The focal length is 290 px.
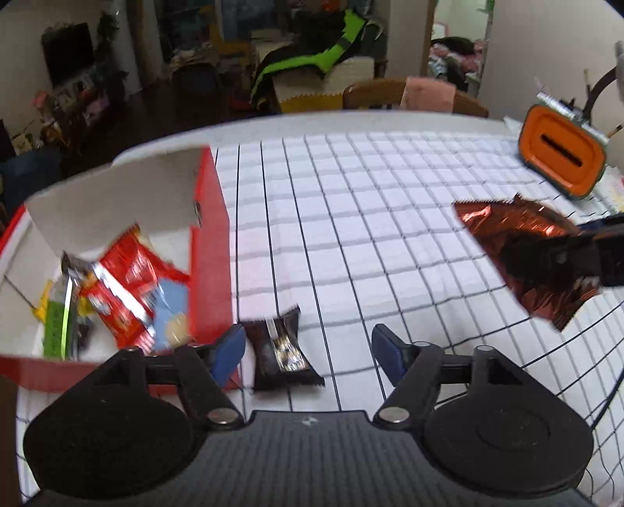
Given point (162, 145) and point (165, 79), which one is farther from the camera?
point (165, 79)

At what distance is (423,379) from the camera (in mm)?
73

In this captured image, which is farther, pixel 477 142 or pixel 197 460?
pixel 477 142

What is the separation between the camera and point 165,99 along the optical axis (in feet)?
9.240

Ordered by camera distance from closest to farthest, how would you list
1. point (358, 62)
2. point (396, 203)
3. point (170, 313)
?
point (170, 313), point (396, 203), point (358, 62)

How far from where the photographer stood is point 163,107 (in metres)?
2.613

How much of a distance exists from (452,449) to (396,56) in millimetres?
2282

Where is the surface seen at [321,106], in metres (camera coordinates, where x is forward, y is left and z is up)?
(1.765, -0.088, 1.032)

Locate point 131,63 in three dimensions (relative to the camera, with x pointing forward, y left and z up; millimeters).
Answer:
(2997, 2634, 2922)

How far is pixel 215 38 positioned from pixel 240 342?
4859mm

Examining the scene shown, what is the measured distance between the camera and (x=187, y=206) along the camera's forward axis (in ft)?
1.017

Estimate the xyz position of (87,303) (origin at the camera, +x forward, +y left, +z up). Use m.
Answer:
(0.213, 0.205, -0.039)

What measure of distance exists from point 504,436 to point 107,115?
4.126m

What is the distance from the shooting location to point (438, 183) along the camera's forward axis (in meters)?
0.395

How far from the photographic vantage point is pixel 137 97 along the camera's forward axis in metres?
3.092

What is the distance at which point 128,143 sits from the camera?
211.1 centimetres

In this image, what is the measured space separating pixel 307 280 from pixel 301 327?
0.052 metres

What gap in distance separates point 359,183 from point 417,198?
82 millimetres

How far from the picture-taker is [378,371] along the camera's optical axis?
228mm

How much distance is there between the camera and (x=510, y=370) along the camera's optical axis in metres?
0.071

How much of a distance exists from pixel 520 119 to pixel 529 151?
624mm

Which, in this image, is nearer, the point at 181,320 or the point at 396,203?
the point at 181,320

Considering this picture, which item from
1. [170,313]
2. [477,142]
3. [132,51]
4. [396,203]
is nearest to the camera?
[170,313]
